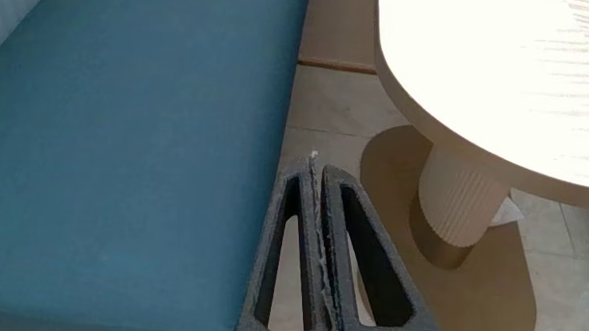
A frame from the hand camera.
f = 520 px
Operator: How far is point column 193, row 226 from where the picture was taken? Round it.
Robot: Point column 193, row 226 sits about 61 centimetres away.
Operator: Could you estimate how far point column 483, row 77 is from the camera? Round it.
Robot: It's roughly 41 centimetres from the lens.
Operator: Now find how far point column 59, row 38 is from point column 257, row 203. Round it.
Robot: 48 centimetres
Operator: From the camera, how far is point column 59, row 38? Round it.
Robot: 87 centimetres from the camera.
Operator: Let me know how far beyond point column 487, row 82 point column 56, row 149 sits along the viewing direction. Round it.
Robot: 28 centimetres, approximately.
Operator: Give an estimate of the distance between point column 483, row 77 and point column 56, row 149. Round it.
Robot: About 54 centimetres apart.
Operator: Along the viewing direction, how far away is point column 31, row 32? Round it.
Robot: 88 centimetres.
Operator: Next, the distance between point column 31, row 32 and point column 193, row 226. Round it.
Robot: Looks like 52 centimetres.
